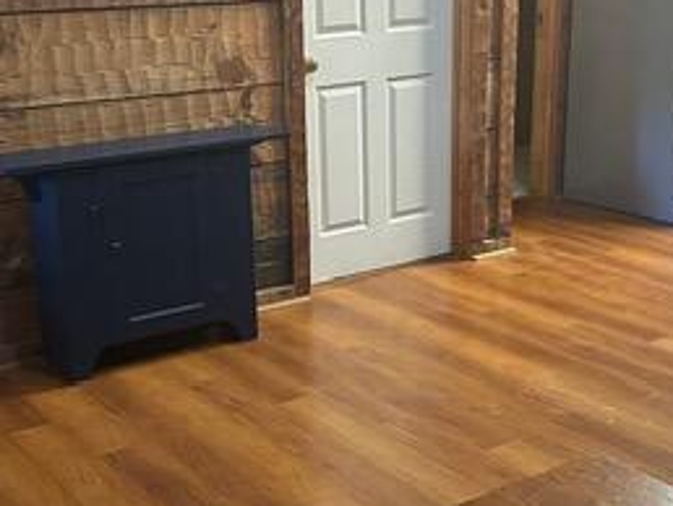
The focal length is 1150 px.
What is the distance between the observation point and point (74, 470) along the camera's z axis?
122 inches

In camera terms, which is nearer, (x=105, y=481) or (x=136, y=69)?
(x=105, y=481)

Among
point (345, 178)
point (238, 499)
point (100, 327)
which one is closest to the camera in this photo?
point (238, 499)

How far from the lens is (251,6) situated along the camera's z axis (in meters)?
4.13

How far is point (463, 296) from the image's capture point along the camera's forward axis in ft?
14.9

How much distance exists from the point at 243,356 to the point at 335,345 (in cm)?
32

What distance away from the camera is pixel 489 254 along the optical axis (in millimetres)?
5046

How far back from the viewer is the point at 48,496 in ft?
9.74

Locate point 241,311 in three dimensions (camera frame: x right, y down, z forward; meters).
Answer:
(-0.33, 0.21, 4.02)

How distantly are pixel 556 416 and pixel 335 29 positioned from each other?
1.87 m

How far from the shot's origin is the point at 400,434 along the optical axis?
3305 mm

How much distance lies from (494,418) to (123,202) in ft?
4.40

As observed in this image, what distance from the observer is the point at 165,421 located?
3410 mm

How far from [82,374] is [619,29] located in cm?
315

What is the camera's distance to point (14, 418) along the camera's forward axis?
3461 millimetres

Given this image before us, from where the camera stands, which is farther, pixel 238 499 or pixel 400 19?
pixel 400 19

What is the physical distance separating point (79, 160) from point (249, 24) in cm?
93

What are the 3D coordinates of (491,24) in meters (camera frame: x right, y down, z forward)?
(0.65, -0.95, 4.81)

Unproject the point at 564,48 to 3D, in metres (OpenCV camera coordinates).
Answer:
(1.15, -1.03, 5.79)

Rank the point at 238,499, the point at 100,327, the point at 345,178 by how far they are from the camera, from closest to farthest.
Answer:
the point at 238,499
the point at 100,327
the point at 345,178

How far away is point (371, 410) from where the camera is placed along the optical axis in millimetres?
3465

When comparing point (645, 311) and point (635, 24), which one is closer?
point (645, 311)

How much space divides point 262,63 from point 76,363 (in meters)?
1.29
